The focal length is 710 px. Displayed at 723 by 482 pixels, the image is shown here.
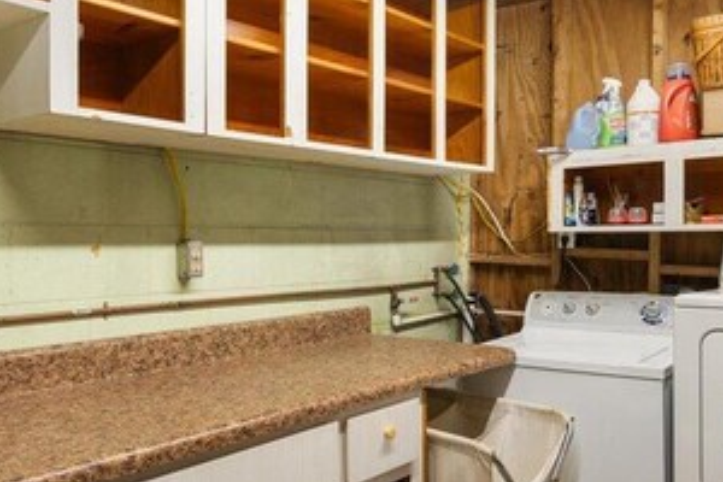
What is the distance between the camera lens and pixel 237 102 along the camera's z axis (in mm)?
2185

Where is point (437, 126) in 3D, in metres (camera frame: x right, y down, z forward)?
(0.28, -0.42, 2.64)

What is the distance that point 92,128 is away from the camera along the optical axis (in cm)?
172

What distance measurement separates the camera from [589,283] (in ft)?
10.4

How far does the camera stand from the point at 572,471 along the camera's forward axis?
233 centimetres

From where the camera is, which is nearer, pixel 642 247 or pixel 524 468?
pixel 524 468

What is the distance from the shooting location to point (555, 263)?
3.23 meters

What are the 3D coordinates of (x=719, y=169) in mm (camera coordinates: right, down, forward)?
(1368, -273, 2775)

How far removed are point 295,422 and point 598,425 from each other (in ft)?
3.81

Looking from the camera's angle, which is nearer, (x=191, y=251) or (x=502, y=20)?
(x=191, y=251)

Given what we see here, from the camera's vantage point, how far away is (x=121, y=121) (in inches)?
64.1

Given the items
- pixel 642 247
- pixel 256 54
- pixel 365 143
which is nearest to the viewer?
pixel 256 54

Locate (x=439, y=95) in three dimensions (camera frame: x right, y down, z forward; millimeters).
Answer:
(287, -540, 2639)

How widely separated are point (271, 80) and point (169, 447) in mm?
1209

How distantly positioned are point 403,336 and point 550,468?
92 cm

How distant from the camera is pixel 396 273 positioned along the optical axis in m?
3.05

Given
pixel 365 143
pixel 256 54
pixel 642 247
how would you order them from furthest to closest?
pixel 642 247 > pixel 365 143 > pixel 256 54

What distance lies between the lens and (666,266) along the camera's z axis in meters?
2.92

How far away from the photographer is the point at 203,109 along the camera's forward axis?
182 centimetres

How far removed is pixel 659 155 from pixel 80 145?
6.43 ft

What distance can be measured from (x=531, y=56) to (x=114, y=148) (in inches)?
84.9

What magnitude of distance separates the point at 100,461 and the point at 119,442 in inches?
4.1

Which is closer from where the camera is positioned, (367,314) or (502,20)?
(367,314)
